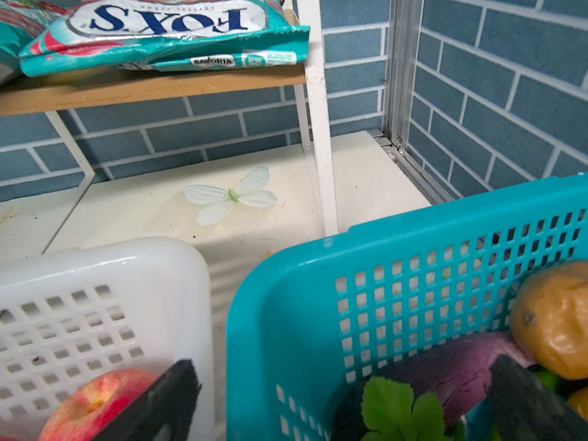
Q: Is the gripper's right side, from the camera's view, the side facing the apple at pixel (99,400)?
A: no
Q: If the image is split into two equal columns numbered 0 and 1 from the right, which holds the white basket at pixel (17,330), column 0 or column 1?
A: column 1
Q: Mirror the photo across its vertical centre line. From the eggplant at pixel (447,371), which way is the apple at pixel (99,400) now, left or right?
A: right
Q: Which way should the camera turn, right or left, for the white basket at pixel (17,330) to still be visible after whatever is at the centre of the current view has left the frame?
A: left
